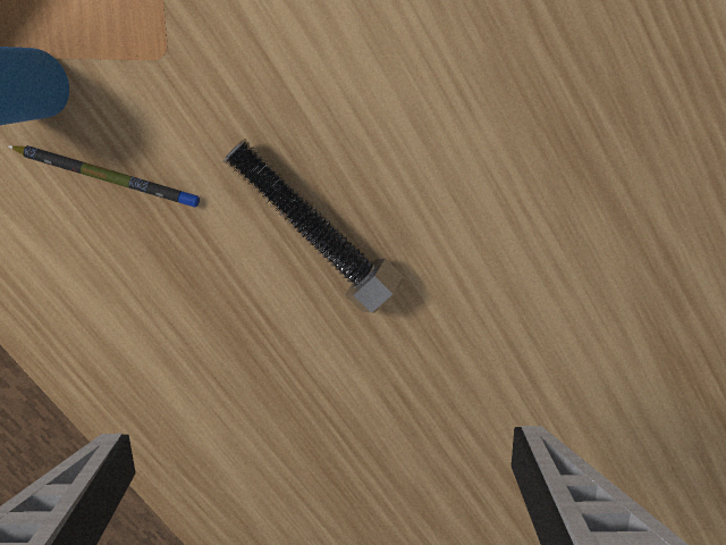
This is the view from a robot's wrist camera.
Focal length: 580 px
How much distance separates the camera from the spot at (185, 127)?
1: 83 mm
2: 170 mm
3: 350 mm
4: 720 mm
3
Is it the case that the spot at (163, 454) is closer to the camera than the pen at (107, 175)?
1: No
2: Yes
1
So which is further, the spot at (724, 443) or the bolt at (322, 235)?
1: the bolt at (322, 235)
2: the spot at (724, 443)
2
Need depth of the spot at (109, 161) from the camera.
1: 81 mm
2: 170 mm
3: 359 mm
3
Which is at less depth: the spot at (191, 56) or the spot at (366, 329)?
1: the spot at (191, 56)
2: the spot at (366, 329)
1
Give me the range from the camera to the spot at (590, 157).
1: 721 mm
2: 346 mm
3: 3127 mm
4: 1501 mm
2
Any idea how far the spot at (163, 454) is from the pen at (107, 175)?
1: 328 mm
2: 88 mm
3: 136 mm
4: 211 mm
4
